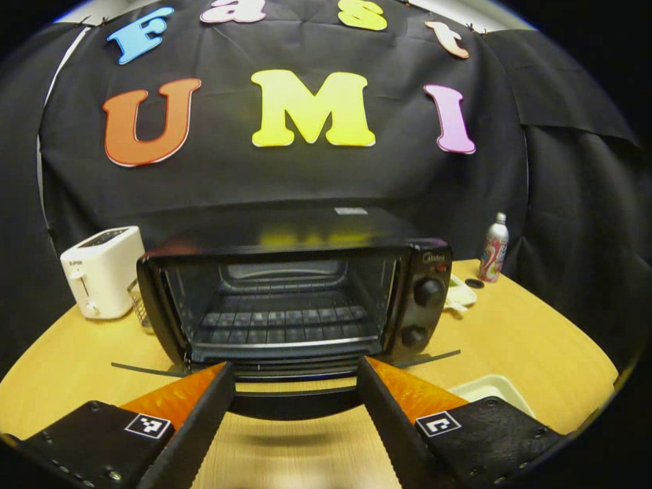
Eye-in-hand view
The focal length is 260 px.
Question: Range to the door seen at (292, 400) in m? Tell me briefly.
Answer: In camera coordinates, the door seen at (292, 400) has a depth of 0.132 m.

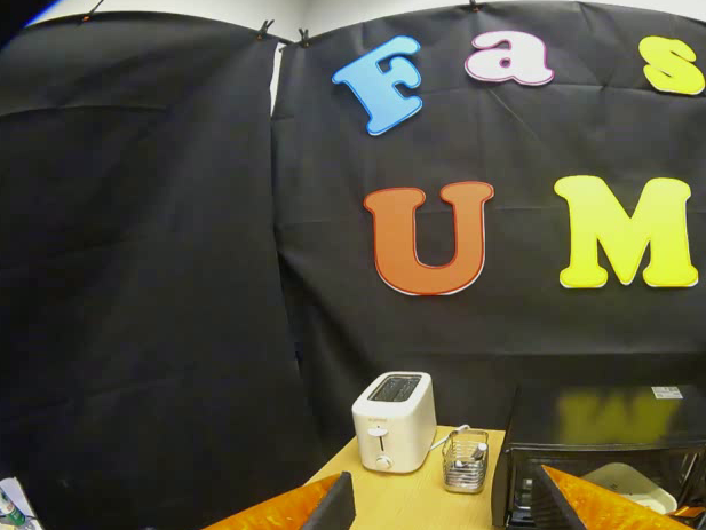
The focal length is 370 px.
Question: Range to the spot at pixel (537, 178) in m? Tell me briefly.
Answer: In camera coordinates, the spot at pixel (537, 178) has a depth of 0.729 m.

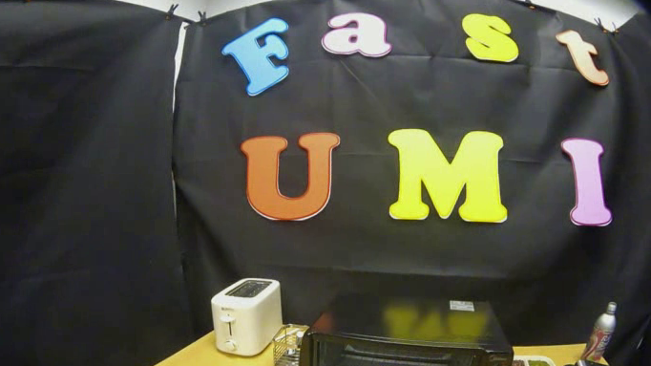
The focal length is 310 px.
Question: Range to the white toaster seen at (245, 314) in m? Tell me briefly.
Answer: In camera coordinates, the white toaster seen at (245, 314) has a depth of 0.547 m.

